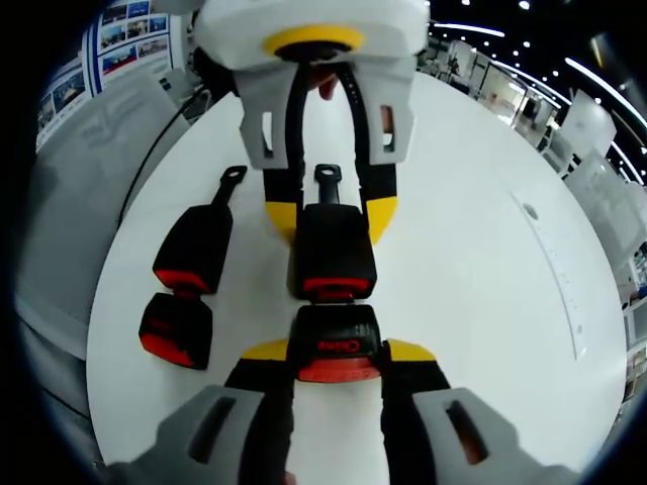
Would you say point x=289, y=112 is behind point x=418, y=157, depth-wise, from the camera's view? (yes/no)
no
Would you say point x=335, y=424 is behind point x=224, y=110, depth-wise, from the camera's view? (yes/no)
no
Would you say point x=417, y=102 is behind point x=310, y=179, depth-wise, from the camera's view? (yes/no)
yes
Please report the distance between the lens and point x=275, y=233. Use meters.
0.178m
